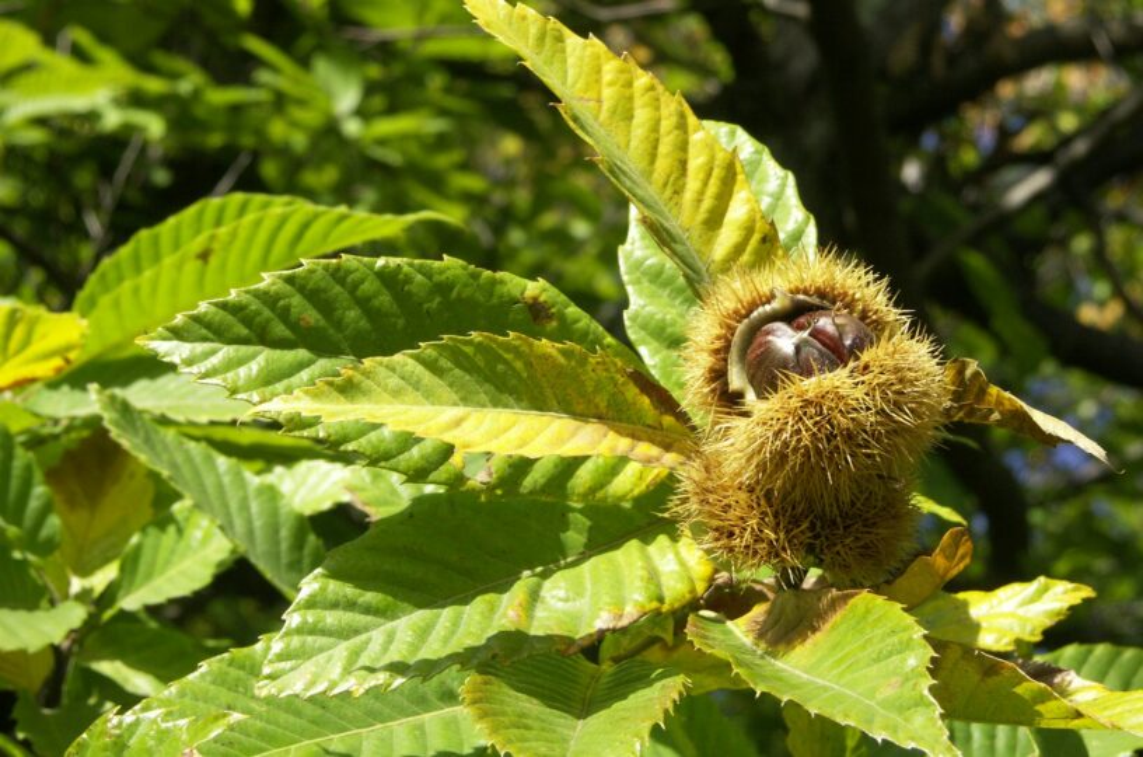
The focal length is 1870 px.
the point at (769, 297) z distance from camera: 0.42 metres
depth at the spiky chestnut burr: 0.40 metres
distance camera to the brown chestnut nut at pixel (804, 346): 0.41 metres
